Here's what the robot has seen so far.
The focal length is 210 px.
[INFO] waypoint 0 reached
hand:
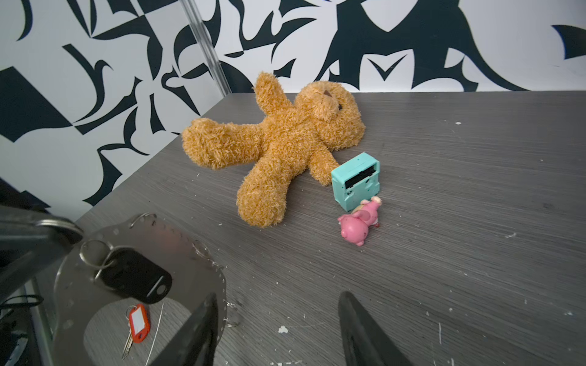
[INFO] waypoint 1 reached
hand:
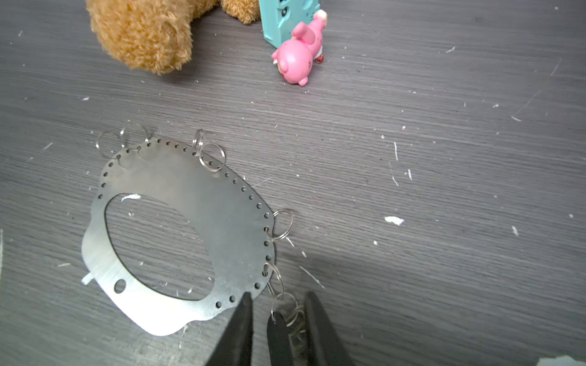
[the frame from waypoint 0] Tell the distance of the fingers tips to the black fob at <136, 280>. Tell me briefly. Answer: The gap is 10.4 cm.
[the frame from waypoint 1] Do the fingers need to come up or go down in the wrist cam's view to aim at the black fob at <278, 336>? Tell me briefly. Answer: Move down in the image.
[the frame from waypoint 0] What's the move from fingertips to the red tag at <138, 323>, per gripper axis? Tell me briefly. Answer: Head 19.0 cm to the left, 19.7 cm down and 11.1 cm forward.
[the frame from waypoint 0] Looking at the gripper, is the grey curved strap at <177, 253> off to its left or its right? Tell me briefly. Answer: It's left for the grey curved strap at <177, 253>.
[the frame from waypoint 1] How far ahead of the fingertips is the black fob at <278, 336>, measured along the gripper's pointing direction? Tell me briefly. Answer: Roughly 1.0 cm ahead of the tips.
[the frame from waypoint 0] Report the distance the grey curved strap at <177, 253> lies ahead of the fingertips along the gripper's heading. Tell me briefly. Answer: It's 6.0 cm.
